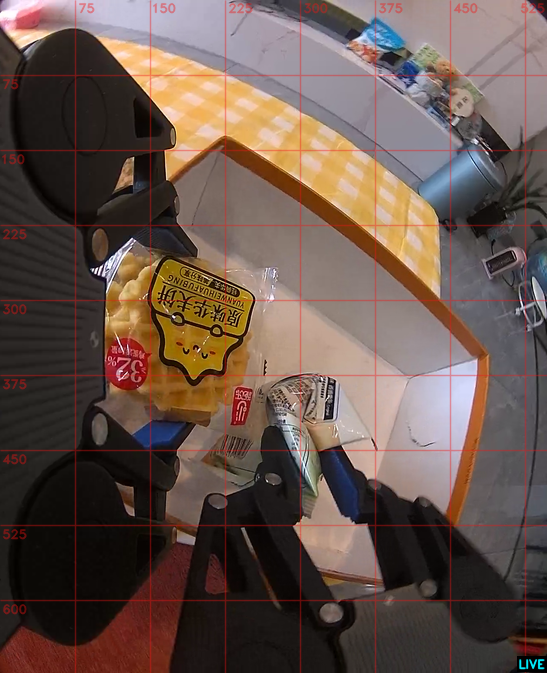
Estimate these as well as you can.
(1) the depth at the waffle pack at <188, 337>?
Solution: From where the picture was taken, the waffle pack at <188, 337> is about 11.9 centimetres away.
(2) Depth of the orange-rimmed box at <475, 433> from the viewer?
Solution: Looking through the camera, the orange-rimmed box at <475, 433> is about 20.4 centimetres away.
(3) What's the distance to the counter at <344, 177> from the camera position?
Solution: From the lens, the counter at <344, 177> is about 36.9 centimetres away.
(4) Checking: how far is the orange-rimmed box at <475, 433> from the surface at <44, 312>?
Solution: A string stretched from the orange-rimmed box at <475, 433> to the surface at <44, 312> would measure 27.5 centimetres.
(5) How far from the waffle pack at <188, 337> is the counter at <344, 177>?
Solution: The real-world distance between the counter at <344, 177> and the waffle pack at <188, 337> is approximately 35.4 centimetres.
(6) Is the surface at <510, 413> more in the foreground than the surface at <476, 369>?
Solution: Nope.
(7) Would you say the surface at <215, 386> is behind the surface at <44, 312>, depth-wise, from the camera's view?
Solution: Yep.
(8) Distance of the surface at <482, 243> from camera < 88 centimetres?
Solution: Nope.
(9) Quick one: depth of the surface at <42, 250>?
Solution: The distance from the camera to the surface at <42, 250> is 4.5 centimetres.
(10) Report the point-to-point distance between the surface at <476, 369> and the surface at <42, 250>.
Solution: Measured in 3D, the distance from the surface at <476, 369> to the surface at <42, 250> is 30.7 centimetres.
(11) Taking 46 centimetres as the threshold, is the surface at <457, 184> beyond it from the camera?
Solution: Yep.
